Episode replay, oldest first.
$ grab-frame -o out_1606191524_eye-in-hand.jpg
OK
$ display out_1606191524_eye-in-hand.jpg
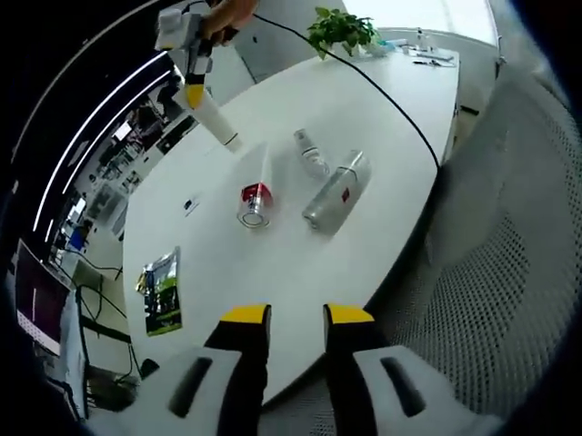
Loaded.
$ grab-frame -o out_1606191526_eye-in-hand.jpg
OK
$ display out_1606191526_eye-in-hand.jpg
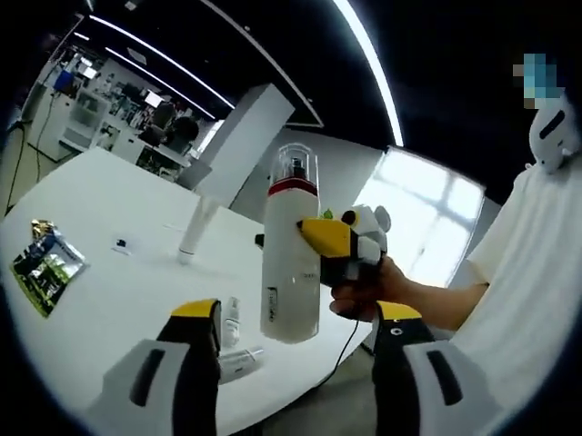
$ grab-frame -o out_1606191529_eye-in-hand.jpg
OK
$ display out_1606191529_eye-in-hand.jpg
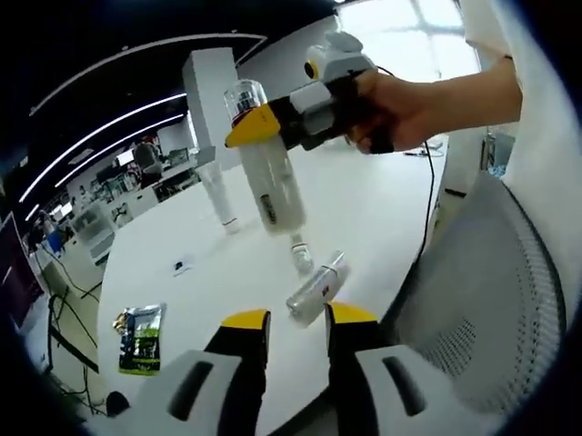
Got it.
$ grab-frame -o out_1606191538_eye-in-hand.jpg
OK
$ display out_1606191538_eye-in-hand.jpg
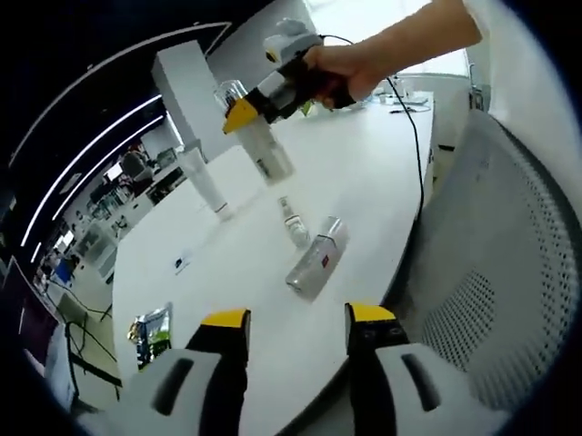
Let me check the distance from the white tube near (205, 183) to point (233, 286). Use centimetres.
23.7
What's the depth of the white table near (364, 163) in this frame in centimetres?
43.8
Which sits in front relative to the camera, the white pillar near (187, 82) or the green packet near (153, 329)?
green packet
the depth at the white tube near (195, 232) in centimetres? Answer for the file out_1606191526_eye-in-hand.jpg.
39.9
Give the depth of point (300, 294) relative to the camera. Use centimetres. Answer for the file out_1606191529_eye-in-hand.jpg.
24.1
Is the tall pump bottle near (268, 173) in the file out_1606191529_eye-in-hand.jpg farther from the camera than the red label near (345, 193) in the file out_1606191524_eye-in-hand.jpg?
no
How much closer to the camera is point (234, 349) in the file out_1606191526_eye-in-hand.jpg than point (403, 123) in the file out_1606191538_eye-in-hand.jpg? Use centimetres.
32.5
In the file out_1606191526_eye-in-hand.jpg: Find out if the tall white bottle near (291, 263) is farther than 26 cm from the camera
no
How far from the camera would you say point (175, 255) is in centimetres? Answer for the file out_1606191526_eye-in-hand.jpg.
40.8
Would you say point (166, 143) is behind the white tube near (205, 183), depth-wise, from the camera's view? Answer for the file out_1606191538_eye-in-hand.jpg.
yes
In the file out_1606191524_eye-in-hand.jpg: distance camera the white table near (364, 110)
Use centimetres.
35.6
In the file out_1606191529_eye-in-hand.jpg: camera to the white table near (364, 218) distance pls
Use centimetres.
41.5
